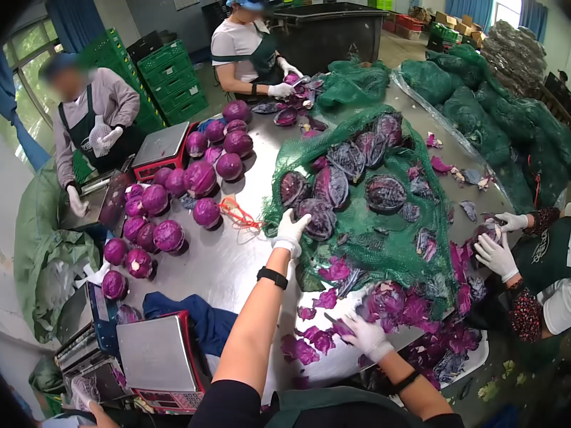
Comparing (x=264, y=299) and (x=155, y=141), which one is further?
(x=155, y=141)

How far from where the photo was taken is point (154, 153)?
2.809ft

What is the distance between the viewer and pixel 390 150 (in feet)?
2.46

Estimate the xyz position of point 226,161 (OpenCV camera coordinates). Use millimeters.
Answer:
(-211, -186, 755)

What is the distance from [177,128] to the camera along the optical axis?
0.91 m

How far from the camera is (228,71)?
2.824ft

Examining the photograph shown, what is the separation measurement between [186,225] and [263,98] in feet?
2.47

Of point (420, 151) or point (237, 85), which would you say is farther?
point (237, 85)

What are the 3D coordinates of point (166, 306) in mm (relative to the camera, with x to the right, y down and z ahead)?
(-389, 301, 596)

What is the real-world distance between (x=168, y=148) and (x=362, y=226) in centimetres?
84.7

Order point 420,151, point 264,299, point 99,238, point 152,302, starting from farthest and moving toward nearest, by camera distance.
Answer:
1. point 99,238
2. point 420,151
3. point 152,302
4. point 264,299

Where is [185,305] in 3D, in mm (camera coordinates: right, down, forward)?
(-308, 281, 583)

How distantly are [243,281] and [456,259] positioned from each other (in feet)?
2.23

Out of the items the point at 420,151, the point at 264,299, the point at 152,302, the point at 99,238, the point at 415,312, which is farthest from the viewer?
the point at 99,238

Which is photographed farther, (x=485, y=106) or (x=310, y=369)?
(x=485, y=106)

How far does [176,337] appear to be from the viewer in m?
0.45

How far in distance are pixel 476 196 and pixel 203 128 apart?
1.28 m

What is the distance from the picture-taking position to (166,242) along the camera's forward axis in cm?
63.7

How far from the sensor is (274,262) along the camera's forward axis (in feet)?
1.48

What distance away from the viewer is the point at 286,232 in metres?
0.50

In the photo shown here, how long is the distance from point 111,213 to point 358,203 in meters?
1.03

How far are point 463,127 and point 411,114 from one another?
281mm

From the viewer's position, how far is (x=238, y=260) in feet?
2.17
